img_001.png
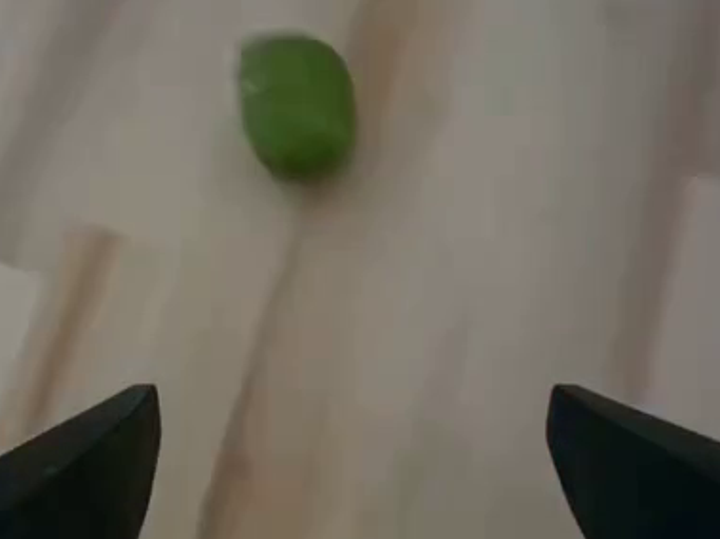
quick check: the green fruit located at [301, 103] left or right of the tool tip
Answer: left
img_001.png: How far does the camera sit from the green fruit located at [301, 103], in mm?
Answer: 218 mm
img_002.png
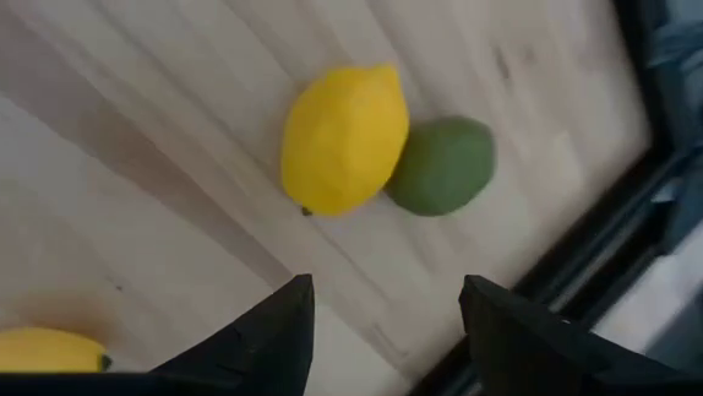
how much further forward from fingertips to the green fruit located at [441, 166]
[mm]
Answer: 76 mm
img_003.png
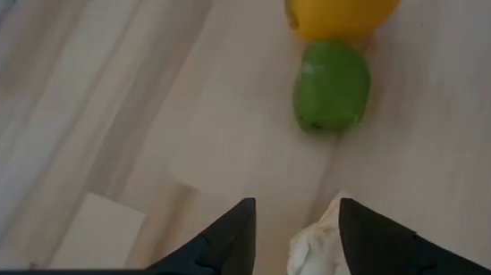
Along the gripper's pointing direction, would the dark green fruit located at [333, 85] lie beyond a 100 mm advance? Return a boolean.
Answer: false
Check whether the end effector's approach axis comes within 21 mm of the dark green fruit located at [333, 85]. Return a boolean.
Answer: false
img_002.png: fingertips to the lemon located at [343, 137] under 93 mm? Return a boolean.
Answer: true
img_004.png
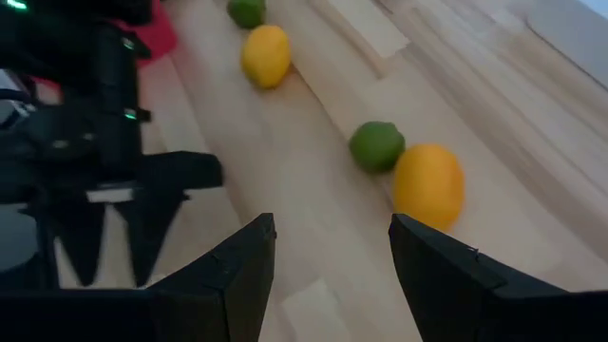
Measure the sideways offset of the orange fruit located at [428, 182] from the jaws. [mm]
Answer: 82 mm to the right
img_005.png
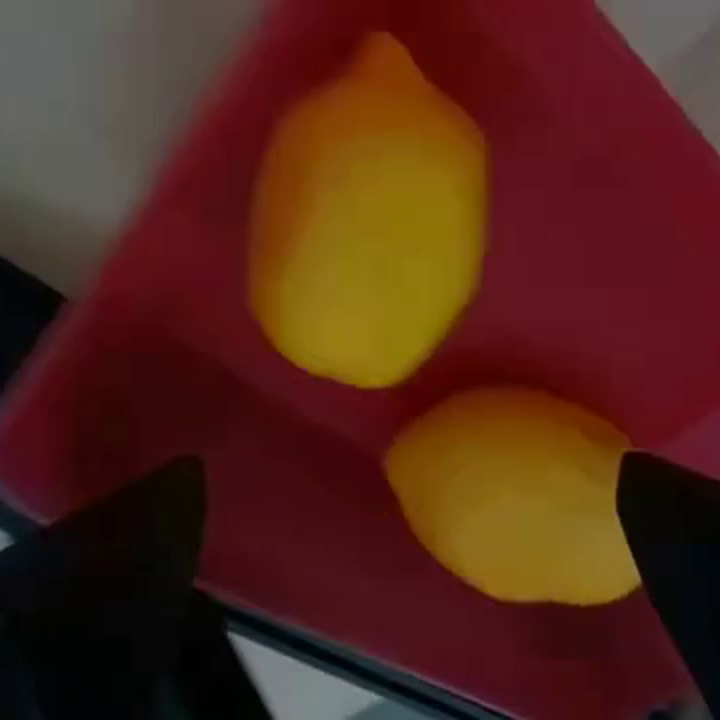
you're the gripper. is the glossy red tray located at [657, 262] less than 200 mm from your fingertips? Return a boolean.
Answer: true
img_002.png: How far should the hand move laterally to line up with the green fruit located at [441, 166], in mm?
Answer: 26 mm to the right
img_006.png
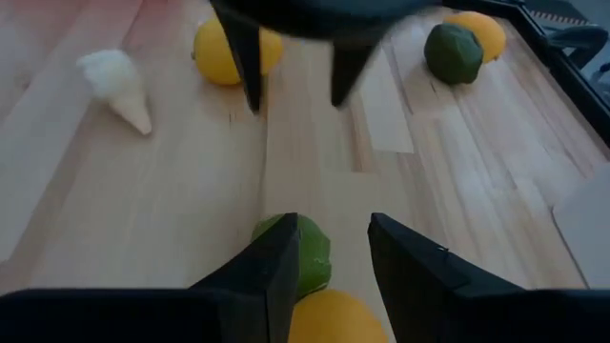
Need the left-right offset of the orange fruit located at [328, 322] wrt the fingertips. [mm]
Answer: 2 mm to the left
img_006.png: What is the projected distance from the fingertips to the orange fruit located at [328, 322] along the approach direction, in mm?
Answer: 8 mm
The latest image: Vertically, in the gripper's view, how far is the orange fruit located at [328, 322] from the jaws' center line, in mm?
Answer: 53 mm down
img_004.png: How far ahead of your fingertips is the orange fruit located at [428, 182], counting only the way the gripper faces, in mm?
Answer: 126 mm
